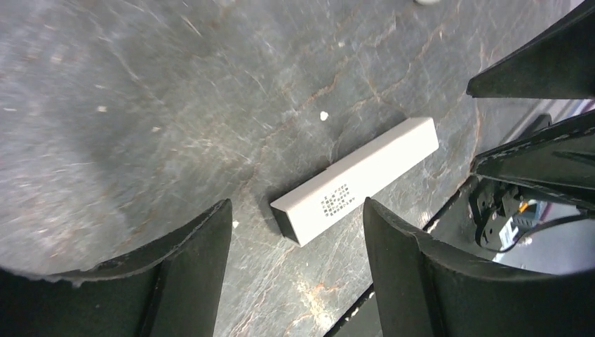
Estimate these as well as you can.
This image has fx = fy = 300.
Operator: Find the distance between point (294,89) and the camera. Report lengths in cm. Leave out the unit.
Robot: 20.6
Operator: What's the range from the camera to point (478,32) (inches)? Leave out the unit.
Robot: 12.5
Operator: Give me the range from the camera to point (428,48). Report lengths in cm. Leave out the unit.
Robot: 27.6
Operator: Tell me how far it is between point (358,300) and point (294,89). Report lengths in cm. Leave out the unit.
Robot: 18.3
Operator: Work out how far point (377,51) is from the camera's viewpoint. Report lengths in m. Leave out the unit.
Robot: 0.244
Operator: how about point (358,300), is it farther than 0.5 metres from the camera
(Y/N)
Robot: N
